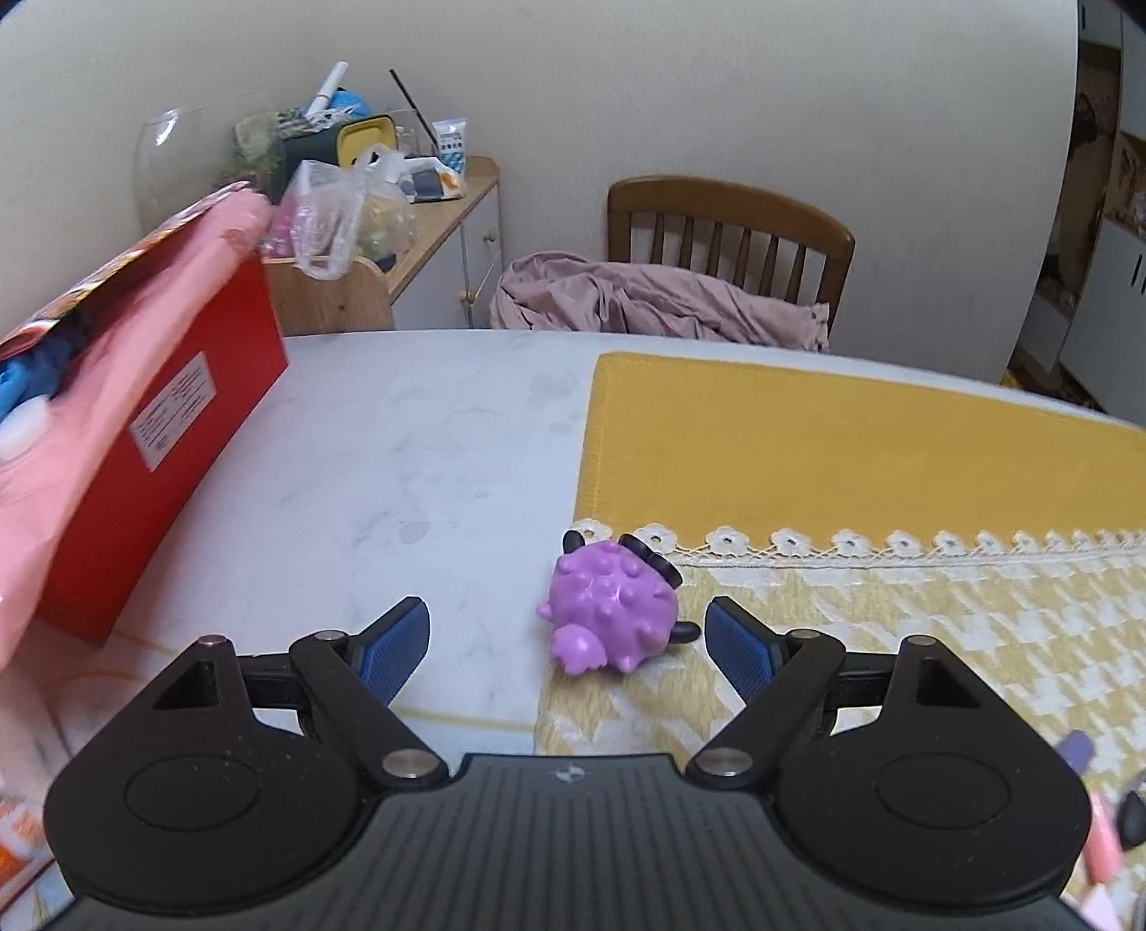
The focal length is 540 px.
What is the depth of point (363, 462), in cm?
30.7
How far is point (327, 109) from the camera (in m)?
0.65
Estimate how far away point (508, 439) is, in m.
0.32
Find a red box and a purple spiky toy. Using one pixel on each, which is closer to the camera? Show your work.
Red box: at (129, 505), depth ≈ 22.2 cm
Purple spiky toy: at (610, 609), depth ≈ 18.2 cm
Compare the depths: 18.2 < 22.2
Answer: purple spiky toy
